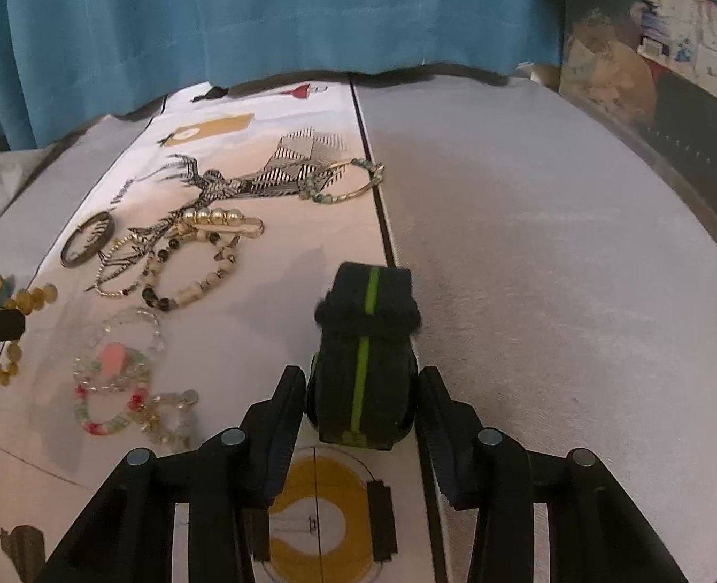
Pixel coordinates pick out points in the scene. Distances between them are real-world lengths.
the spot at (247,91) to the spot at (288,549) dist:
539 mm
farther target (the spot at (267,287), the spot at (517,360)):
The spot at (267,287)
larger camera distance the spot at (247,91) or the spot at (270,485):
The spot at (247,91)
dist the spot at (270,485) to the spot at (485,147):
308 mm
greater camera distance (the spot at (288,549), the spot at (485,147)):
The spot at (485,147)
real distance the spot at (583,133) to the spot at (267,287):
400 mm
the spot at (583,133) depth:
303 mm
